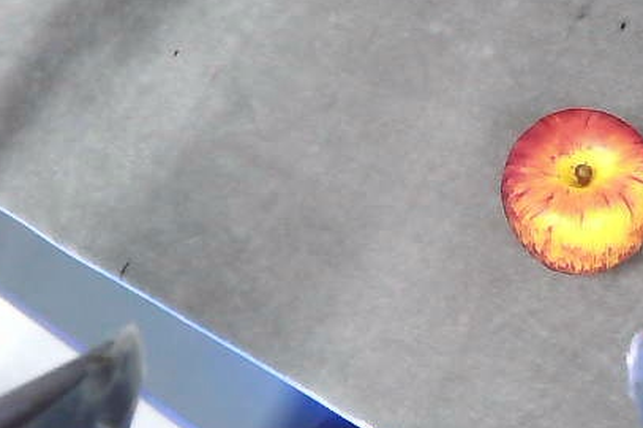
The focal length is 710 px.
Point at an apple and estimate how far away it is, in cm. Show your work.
Position in the image: (580, 177)
Opposite edges: (544, 262), (617, 117)
Span in pixels = √((617 − 544)² + (262 − 117)²) = 162 px
Real span ≈ 7.1 cm
Distance = focal length × real span ÷ span in pixels = 710 × 7.1 ÷ 162 = 31.1 cm
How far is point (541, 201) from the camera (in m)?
0.306
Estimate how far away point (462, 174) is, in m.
0.395
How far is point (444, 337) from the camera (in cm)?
36.5
